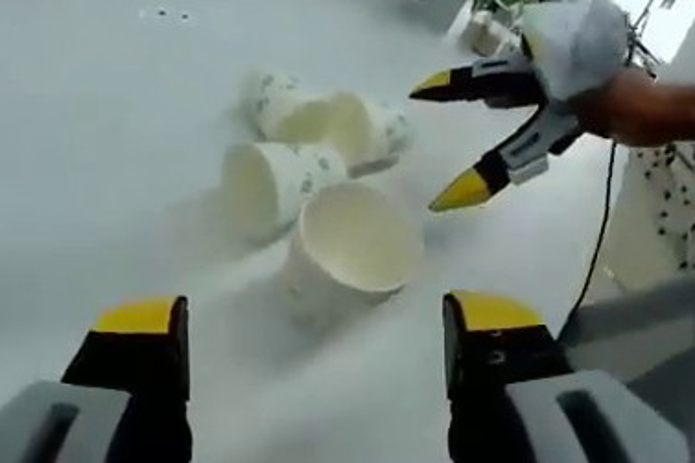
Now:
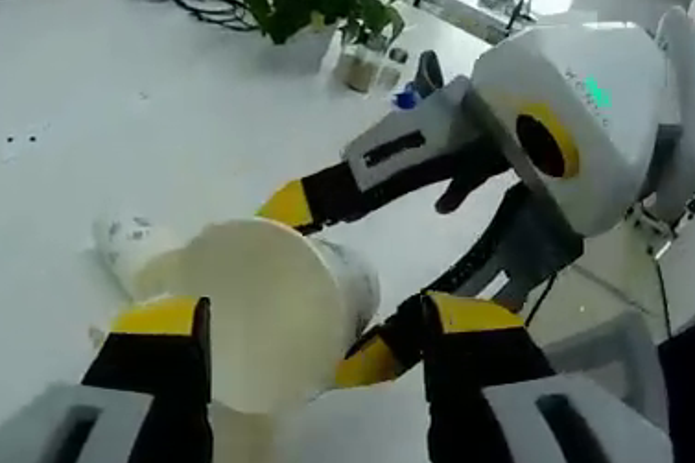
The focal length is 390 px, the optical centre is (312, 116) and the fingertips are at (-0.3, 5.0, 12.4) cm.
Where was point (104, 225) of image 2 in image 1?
[257, 79]
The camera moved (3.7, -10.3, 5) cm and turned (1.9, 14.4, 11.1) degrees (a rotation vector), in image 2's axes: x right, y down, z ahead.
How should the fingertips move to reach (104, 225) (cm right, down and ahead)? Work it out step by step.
Match in image 1: (257, 79)
Lens distortion: too large to triangulate
Estimated depth ≈ 30.7 cm
Right of the camera ≈ -18.9 cm
Down from the camera ≈ 10.0 cm
Offset = (right, down, depth) - fingertips = (-18.9, 10.0, 30.7) - (-0.3, 5.0, 12.4) = (-18.6, 5.0, 18.3) cm
Between the fingers? no
